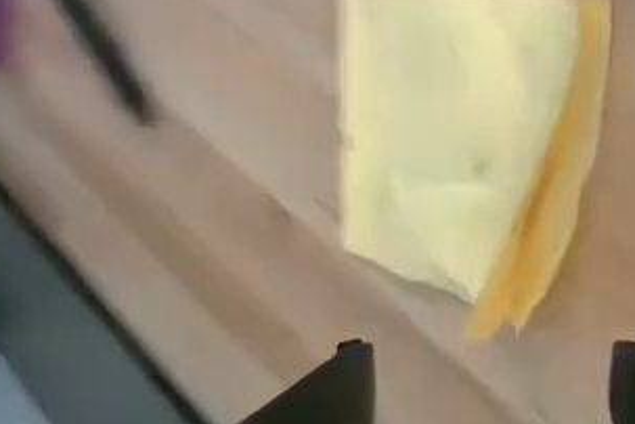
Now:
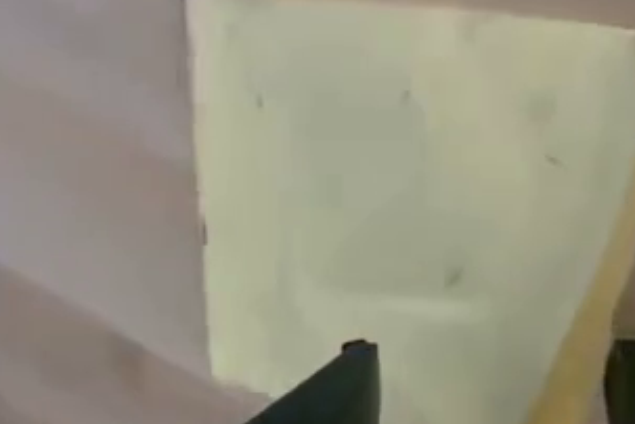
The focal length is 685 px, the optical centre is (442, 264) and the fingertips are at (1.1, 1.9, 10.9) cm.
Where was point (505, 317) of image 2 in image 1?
[506, 194]
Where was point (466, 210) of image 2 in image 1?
[486, 123]
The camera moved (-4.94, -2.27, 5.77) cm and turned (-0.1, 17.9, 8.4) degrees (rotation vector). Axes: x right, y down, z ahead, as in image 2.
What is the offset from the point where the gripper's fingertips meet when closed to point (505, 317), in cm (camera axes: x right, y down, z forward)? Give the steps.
In image 1: (506, 194)
Lens distortion: small
Corrected for the turn = (506, 194) rotated by (0.1, -17.9, -8.4) degrees = (279, 198)
Shift in x = 279 - 505 = -226 px
Pixels from centre = 279 - 442 = -163 px
Depth = (focal length * move right - pixels from centre * move ahead) / shift = (685 * (-4.94) - (-163) * 5.77) / (-226) = (-3383.9 - (-940.51)) / (-226) = -2443.39 / (-226) = 10.8 cm
Right of the camera = (x - centre x) * depth / focal length = (505 - 442) * 10.8 / 685 = 1.0 cm
Down from the camera = (y - centre y) * depth / focal length = (317 - 264) * 10.8 / 685 = 0.8 cm
Offset = (right, down, depth) - fingertips = (1.0, 0.8, 10.8) - (1.1, 1.9, 10.9) = (-0.1, -1.1, -0.1) cm
Would closing now pinch that exact spot? yes
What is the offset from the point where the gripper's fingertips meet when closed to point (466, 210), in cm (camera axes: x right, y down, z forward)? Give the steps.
In image 1: (486, 123)
Lens distortion: small
Corrected for the turn = (486, 123) rotated by (0.1, -17.9, -8.4) degrees = (247, 128)
Shift in x = 247 - 466 = -219 px
Pixels from centre = 247 - 442 = -195 px
Depth = (focal length * move right - pixels from centre * move ahead) / shift = (685 * (-4.94) - (-195) * 5.77) / (-219) = (-3383.9 - (-1125.15)) / (-219) = -2258.75 / (-219) = 10.3 cm
Right of the camera = (x - centre x) * depth / focal length = (466 - 442) * 10.3 / 685 = 0.4 cm
Down from the camera = (y - centre y) * depth / focal length = (210 - 264) * 10.3 / 685 = -0.8 cm
Offset = (right, down, depth) - fingertips = (0.4, -0.8, 10.3) - (1.1, 1.9, 10.9) = (-0.7, -2.7, -0.6) cm
Would closing now pinch that exact spot? no
